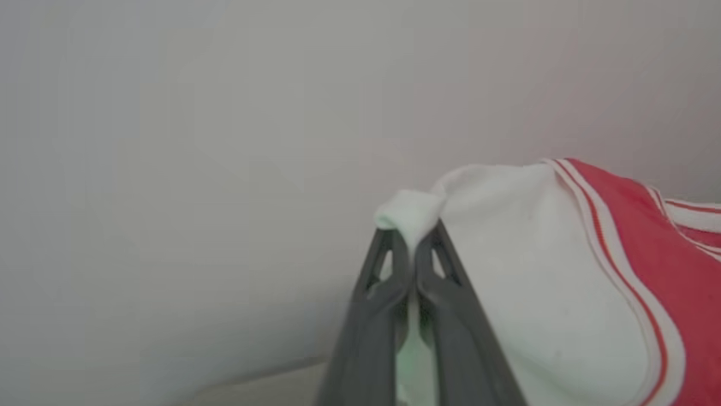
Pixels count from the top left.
### I want to know how far the surface at (253, 4) is from the camera. Tell me briefly.
26.4 cm.

### How far does the surface at (208, 10) sit from the surface at (156, 31)? Answer in a sentence.
My estimate is 3.7 cm.

### Give me the depth of the surface at (87, 7). Tell me briefly.
Somewhere near 26.1 cm.

### Report the point-to-point distance between the surface at (87, 7) and the surface at (253, 4). Tell me briefly.
Close to 9.8 cm.

